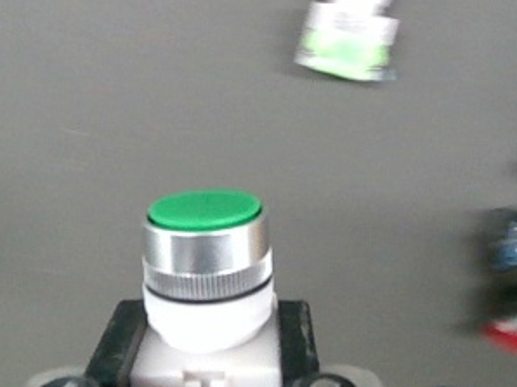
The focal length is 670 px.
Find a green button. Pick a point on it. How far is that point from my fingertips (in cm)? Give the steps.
Where the fingertips would meet: at (214, 369), depth ≈ 16.4 cm
Green button: at (207, 210), depth ≈ 14.8 cm
Ahead = object depth − fingertip depth = 14.8 − 16.4 = -1.6 cm
Right of the fingertips ≈ -0.1 cm
Down from the fingertips ≈ -4.1 cm
Distance = √(ahead² + right² + down²) = √((-1.6)² + (-0.1)² + (-4.1)²) = 4.4 cm
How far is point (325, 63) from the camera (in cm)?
35.0
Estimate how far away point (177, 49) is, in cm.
37.8
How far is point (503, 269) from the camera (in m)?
0.394
